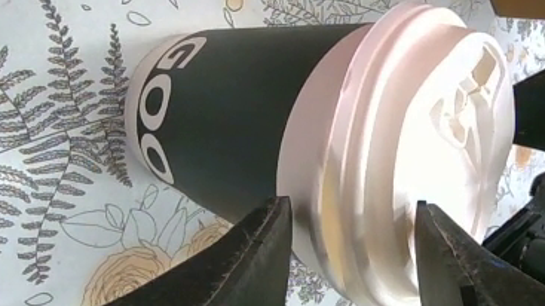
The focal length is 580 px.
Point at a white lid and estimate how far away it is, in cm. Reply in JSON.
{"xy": [401, 122], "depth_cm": 14.0}
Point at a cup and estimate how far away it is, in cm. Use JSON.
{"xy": [361, 122], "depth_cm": 13.9}
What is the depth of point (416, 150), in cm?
14.6
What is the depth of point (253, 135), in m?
0.164
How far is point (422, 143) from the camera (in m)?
0.148
